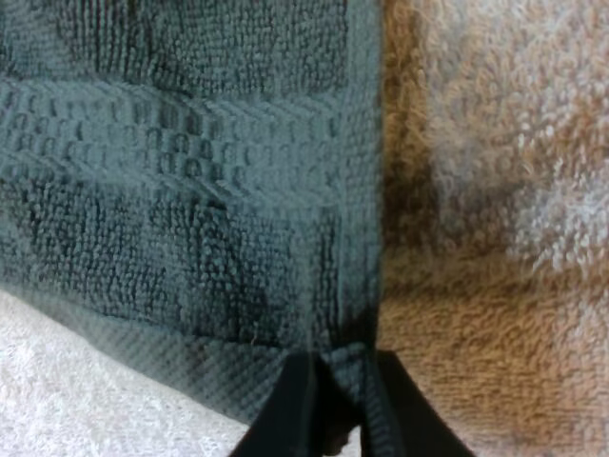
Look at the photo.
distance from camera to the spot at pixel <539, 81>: 0.131 m.
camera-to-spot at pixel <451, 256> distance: 0.145 m.
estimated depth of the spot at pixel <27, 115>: 0.154 m.
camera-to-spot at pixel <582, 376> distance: 0.144 m.
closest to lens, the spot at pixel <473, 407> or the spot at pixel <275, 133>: The spot at pixel <275, 133>.
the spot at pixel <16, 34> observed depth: 0.148 m.
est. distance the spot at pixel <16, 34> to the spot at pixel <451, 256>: 0.124 m.
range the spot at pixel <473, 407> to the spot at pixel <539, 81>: 0.084 m.
